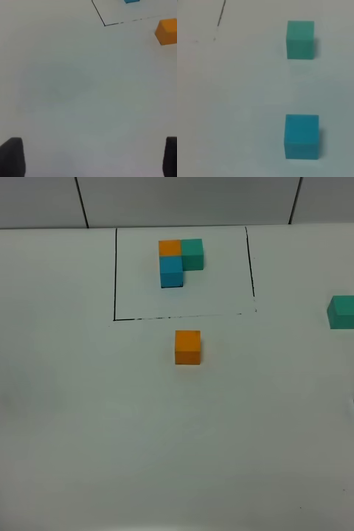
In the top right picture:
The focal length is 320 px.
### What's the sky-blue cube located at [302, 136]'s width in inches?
1.6 inches

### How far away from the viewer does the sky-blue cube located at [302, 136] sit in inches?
14.8 inches

